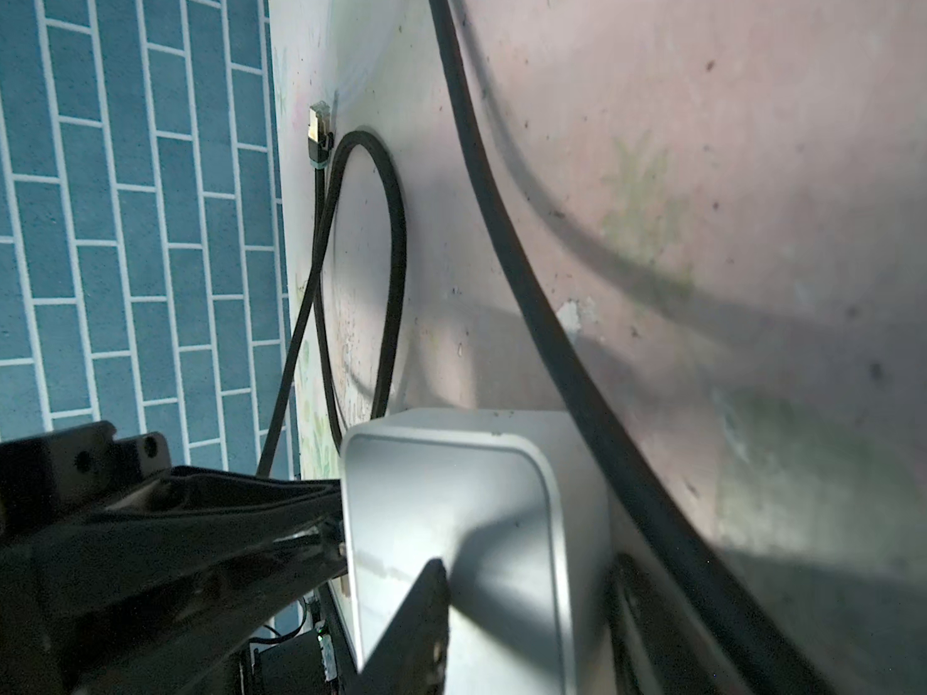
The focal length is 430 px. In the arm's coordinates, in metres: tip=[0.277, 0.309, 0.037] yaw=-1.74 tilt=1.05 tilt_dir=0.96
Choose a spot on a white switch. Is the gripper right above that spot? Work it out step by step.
White switch: pixel (452, 502)
Spot straight below the gripper: (518, 578)
Gap right in the image ≈ -0.008 m
Gap up in the image ≈ 0.016 m
Image right, in the arm's axes = (cos(yaw), sin(yaw)) = (cos(-1.74), sin(-1.74)) = (-0.168, -0.986)
Image up, in the arm's axes = (-sin(yaw), cos(yaw)) = (0.986, -0.168)
Move = gap right · image right + gap up · image up = -0.008 · (-0.168, -0.986) + 0.016 · (0.986, -0.168) = (0.017, 0.005) m
Target = tip + move = (0.277, 0.309) + (0.017, 0.005) = (0.294, 0.314) m
Length of the move = √(0.017² + 0.005²) = 0.018 m
Lined up (within 0.02 m)? 0.018 < 0.02, so yes
